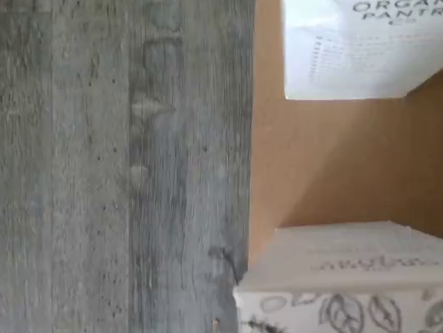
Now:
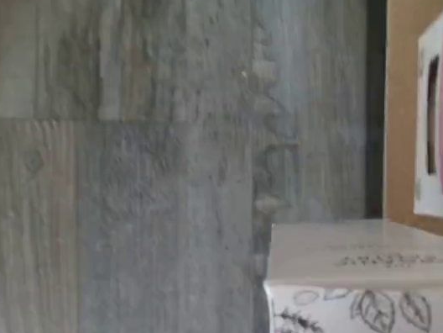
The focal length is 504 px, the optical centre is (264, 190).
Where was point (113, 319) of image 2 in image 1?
out of view
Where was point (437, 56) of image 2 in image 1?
out of view
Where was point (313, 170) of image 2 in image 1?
[199, 67]
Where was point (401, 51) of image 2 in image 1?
out of view
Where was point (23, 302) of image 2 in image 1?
out of view
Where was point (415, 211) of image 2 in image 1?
[287, 92]
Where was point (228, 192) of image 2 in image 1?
[100, 94]
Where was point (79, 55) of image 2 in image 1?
out of view
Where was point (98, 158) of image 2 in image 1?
out of view
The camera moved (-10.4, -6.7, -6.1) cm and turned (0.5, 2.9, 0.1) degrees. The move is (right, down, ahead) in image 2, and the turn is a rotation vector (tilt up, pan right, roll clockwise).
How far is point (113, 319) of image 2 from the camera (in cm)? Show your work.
In image 1: out of view, so can't triangulate
Depth by eye ≈ 41.4 cm
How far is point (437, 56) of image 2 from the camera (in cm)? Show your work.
In image 1: out of view, so can't triangulate
Depth by eye ≈ 30.2 cm
